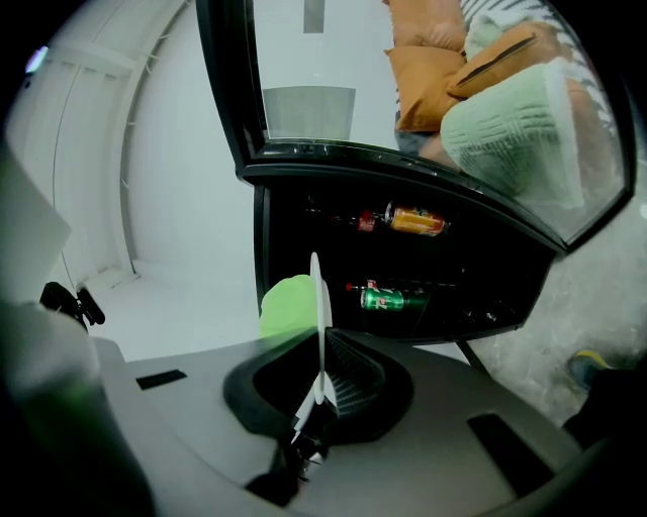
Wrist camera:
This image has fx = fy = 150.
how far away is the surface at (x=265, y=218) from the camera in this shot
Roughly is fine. I'd estimate 27 cm.
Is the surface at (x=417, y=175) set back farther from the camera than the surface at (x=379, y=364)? Yes.
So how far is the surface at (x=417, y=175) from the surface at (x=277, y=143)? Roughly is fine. 20 cm
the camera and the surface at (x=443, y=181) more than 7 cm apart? Yes.
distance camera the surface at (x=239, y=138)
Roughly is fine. It's roughly 16 cm from the lens.
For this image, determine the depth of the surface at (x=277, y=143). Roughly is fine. 17 cm from the camera.
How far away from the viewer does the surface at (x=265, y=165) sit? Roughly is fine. It's about 19 cm away.
